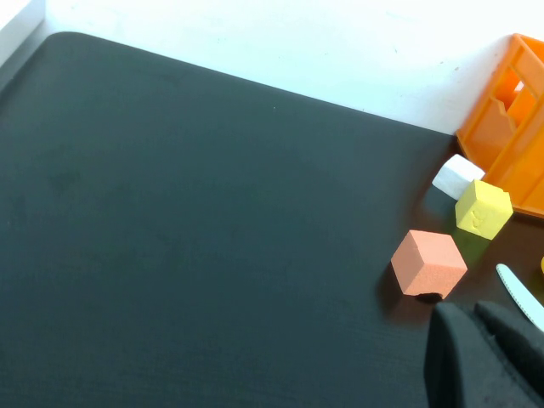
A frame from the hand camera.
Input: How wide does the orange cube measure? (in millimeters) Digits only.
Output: 60
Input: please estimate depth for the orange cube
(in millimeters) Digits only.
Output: 385
